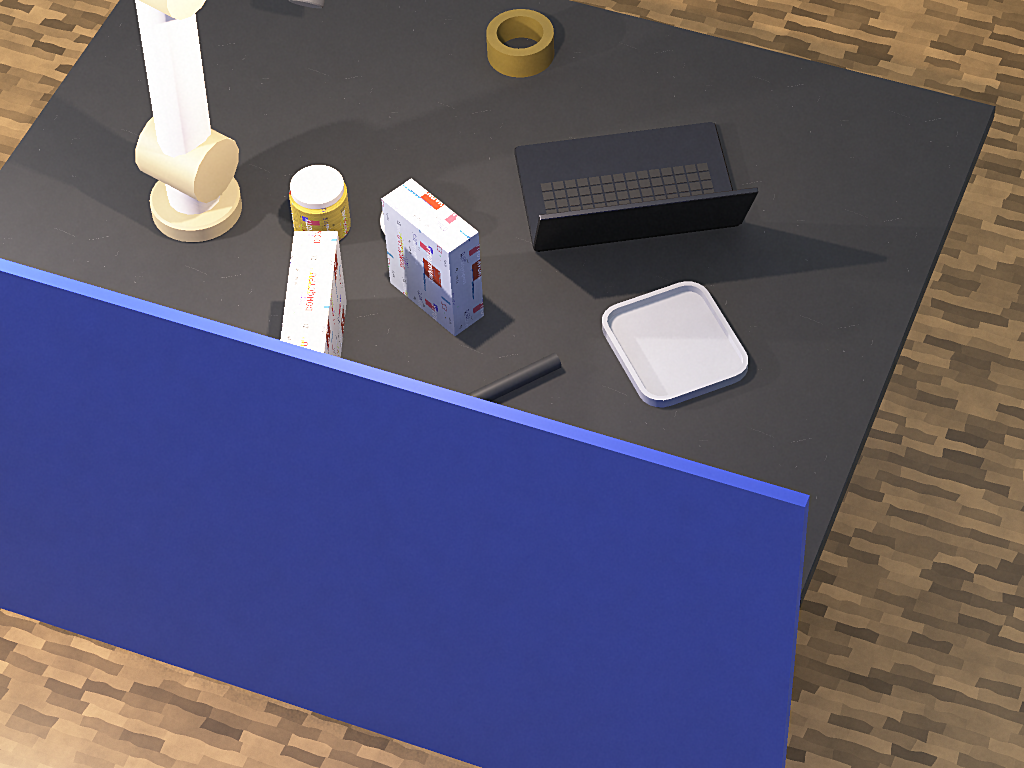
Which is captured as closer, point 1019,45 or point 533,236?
point 533,236

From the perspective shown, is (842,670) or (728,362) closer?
(728,362)

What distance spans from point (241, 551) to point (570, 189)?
756 millimetres

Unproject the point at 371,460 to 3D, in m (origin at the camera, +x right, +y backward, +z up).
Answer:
(-0.195, -3.678, -0.106)

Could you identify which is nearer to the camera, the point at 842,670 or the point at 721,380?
the point at 721,380

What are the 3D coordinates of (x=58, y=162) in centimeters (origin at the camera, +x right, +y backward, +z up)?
(-72.1, -421.4, 35.2)

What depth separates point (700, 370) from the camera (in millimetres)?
3900

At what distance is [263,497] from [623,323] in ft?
1.95

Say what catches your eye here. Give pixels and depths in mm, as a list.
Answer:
- jar (319,201): 4008 mm

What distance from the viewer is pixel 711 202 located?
12.796 feet

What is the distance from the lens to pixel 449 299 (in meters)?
3.90

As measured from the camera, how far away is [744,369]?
3.88 metres

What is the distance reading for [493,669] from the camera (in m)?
3.98

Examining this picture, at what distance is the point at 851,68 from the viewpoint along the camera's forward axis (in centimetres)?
518.8

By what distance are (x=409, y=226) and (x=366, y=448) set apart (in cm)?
38.2

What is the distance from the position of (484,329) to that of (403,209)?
23.1 cm

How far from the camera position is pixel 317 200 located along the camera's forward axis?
4.01 m

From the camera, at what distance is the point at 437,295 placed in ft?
12.88
